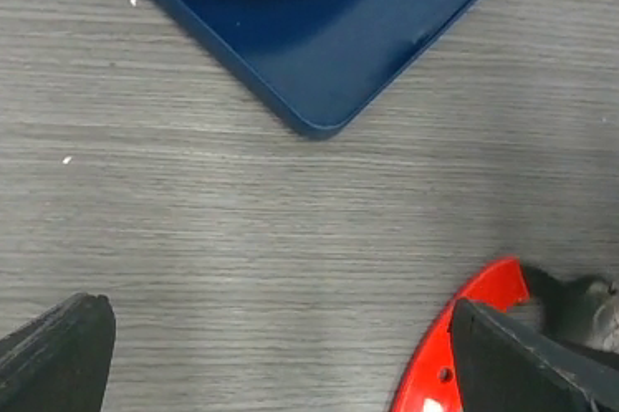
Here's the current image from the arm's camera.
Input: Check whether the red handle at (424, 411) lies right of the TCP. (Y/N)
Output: Y
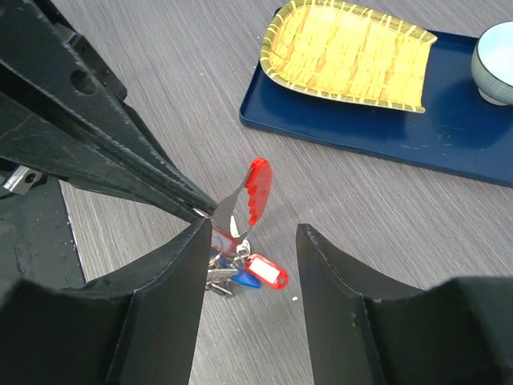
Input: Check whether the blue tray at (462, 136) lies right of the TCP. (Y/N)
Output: Y
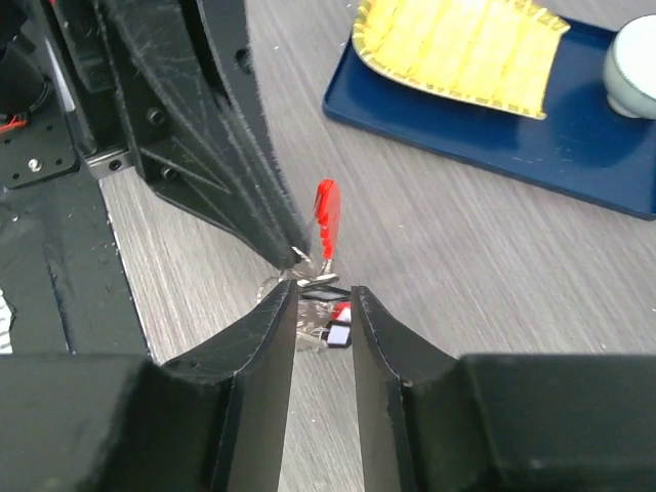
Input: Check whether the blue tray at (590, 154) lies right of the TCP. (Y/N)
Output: Y
